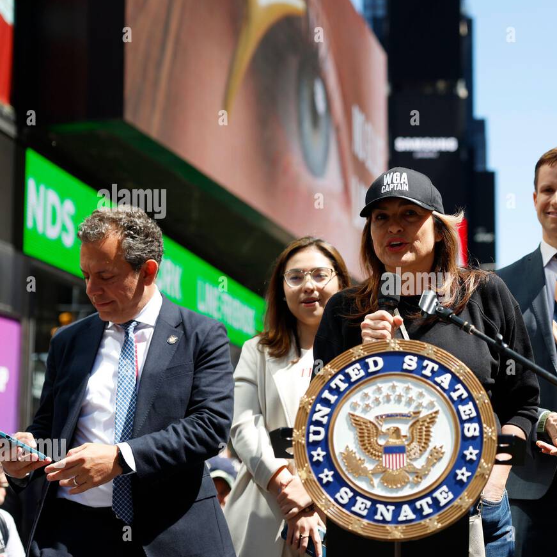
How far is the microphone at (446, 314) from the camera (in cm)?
317.8
